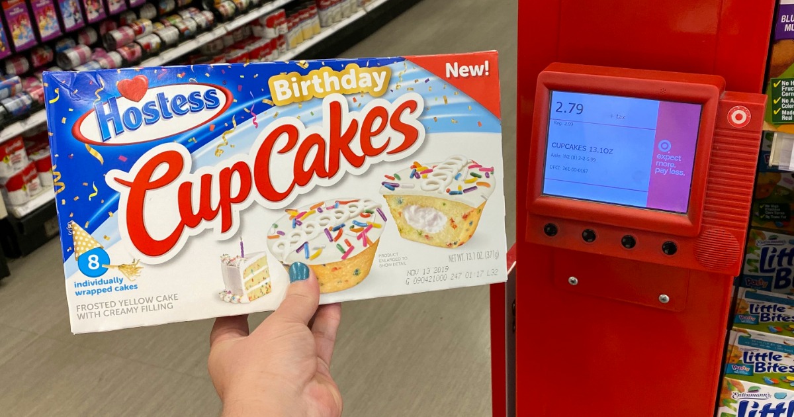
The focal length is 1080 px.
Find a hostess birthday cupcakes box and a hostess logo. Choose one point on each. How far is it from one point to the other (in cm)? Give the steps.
Hostess birthday cupcakes box: at (273, 182), depth ≈ 63.7 cm
Hostess logo: at (150, 112), depth ≈ 62.0 cm
Difference in the image plane ≈ 7.9 cm
Depth difference = 63.7 − 62.0 = 1.7 cm
Straight-line distance = √(difference in the image plane² + depth difference²) = √(7.9² + 1.7²) = 8.1 cm
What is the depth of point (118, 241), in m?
0.633
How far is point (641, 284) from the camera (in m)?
0.637
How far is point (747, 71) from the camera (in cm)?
57.1
